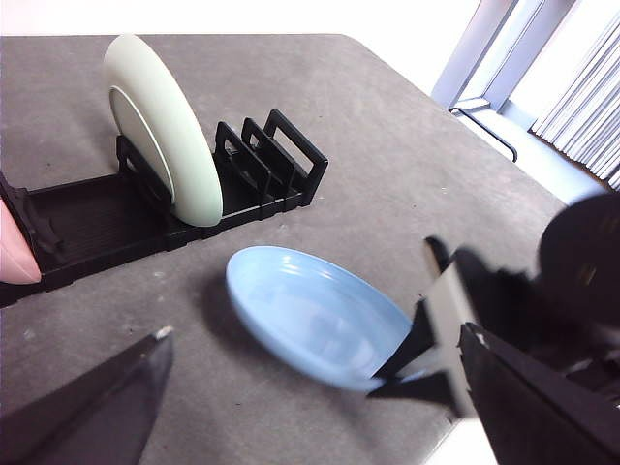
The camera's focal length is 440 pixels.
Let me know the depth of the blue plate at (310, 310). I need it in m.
It's roughly 0.452m from the lens.
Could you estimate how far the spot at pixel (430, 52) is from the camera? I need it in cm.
Looks like 155.3cm.
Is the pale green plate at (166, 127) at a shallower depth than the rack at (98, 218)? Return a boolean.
True
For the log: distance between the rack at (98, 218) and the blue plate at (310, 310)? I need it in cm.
My estimate is 24.9cm.
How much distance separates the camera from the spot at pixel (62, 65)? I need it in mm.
Somewhere near 650mm.
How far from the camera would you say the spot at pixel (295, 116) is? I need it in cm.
Roughly 78.3cm from the viewpoint.
